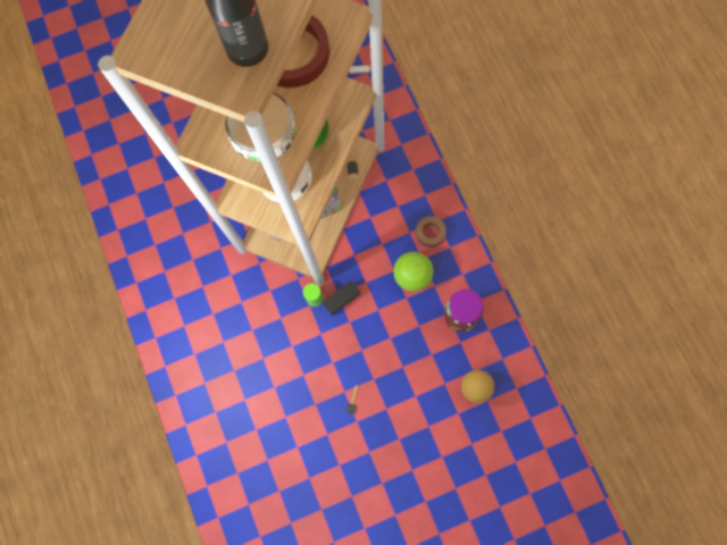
Distance, the spot at pixel (240,491) to the jar near (464,310), in m? Leave out the unit. 0.50
Distance, the ball near (477,386) to the spot at pixel (353,248), in m? Leave out the unit. 0.35
Distance, the cylinder near (312,295) to the spot at pixel (411,267), in m? Leave out the unit. 0.18
Distance, the spot at pixel (460,514) to the spot at pixel (237,382), in m? Leave out the unit. 0.45
Distance, the spot at pixel (61,0) to the spot at pixel (566,404), in m? Leave out the unit. 1.56
what is distance of the jar near (464,310) to the camera
Give it in m. Leave out the unit. 1.21
Determine whether the cylinder near (312,295) is positioned at a distance of less than 2 meters from the camera. True or false? True
